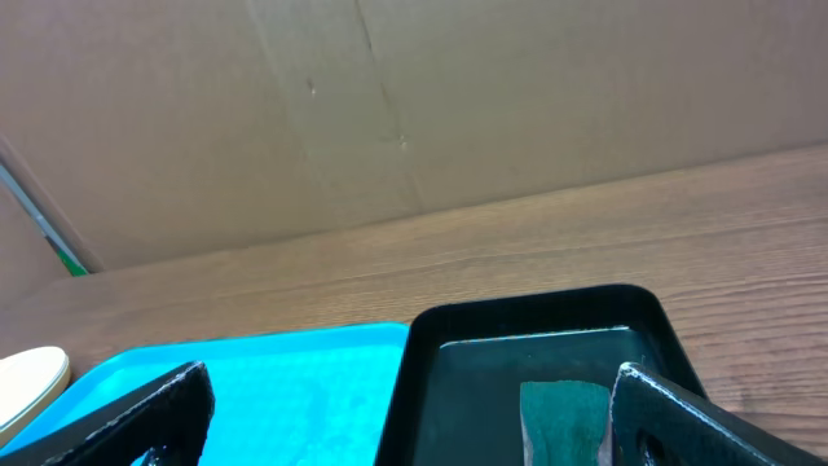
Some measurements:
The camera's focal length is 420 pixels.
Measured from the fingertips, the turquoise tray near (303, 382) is 33 cm away.
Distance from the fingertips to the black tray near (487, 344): 28 cm.
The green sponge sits 20 cm from the gripper's fingertips.
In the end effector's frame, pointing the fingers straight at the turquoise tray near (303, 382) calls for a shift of 10 cm to the left and 22 cm down.
